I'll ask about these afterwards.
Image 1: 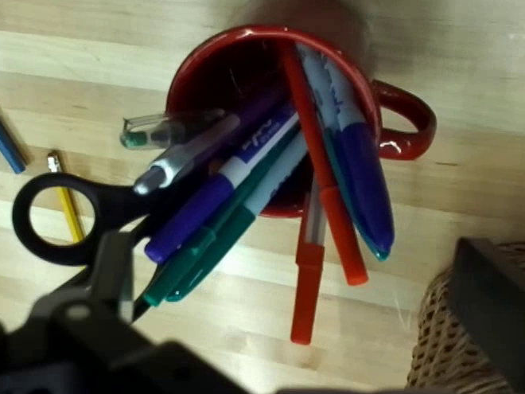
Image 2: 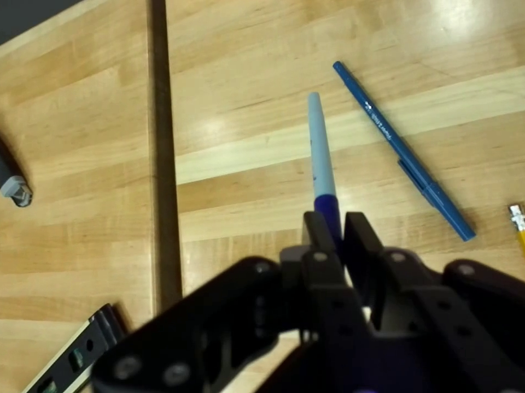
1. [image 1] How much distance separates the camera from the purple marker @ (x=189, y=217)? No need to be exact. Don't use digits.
Two hundred forty-three millimetres.
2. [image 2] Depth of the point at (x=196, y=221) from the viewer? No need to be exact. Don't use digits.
Three hundred fifty-six millimetres.
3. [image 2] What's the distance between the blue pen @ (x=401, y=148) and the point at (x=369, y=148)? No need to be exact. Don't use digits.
Twenty-five millimetres.
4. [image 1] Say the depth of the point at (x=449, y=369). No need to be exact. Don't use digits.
Two hundred eighty-three millimetres.
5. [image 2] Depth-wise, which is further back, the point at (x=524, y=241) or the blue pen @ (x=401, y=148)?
The blue pen @ (x=401, y=148).
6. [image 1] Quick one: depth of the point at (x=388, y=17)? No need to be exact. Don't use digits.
Two hundred ninety-four millimetres.
